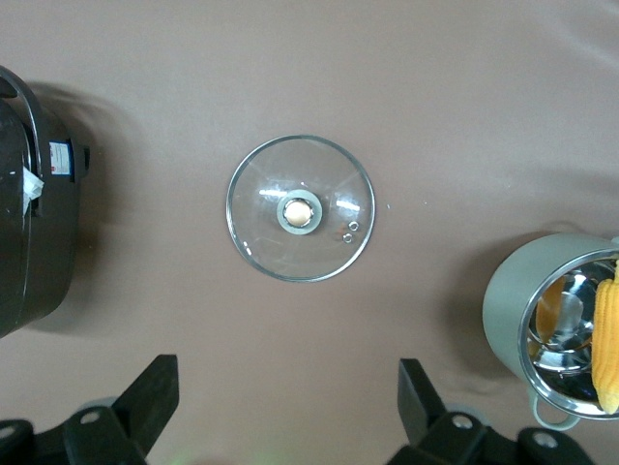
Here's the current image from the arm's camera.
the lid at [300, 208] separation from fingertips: 41 centimetres
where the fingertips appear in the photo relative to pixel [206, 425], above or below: above
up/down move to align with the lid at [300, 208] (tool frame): 7 centimetres up
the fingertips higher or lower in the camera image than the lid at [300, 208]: lower
